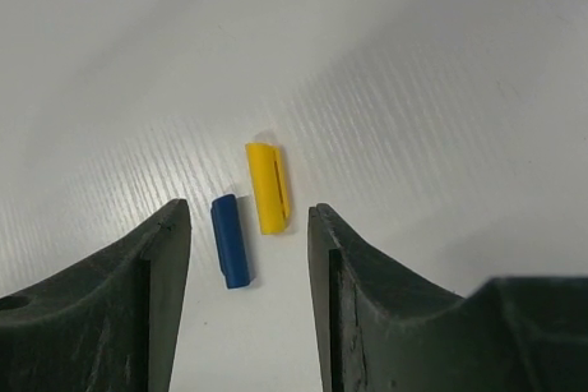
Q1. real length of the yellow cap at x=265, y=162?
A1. 1.6 inches end to end.

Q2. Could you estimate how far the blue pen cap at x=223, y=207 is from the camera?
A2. About 9.0 inches.

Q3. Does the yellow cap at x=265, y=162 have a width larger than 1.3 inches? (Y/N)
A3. N

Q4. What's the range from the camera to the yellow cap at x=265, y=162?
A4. Looks like 8.9 inches.

